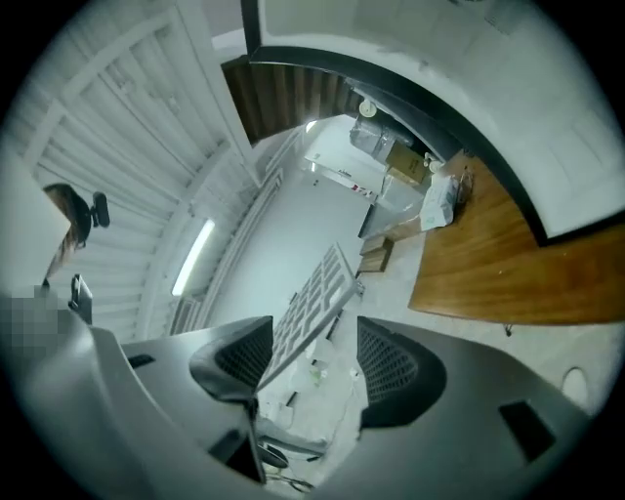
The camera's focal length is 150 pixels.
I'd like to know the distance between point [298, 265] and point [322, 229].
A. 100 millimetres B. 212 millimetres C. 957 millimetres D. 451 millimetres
C.
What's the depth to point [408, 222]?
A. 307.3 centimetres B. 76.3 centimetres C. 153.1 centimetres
C.
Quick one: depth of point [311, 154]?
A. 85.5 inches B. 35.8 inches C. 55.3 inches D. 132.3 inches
D.
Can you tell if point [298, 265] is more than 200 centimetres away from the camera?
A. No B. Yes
B.
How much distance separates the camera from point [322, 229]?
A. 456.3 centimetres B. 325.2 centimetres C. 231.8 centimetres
B.
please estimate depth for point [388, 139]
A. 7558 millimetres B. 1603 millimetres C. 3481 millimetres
B.
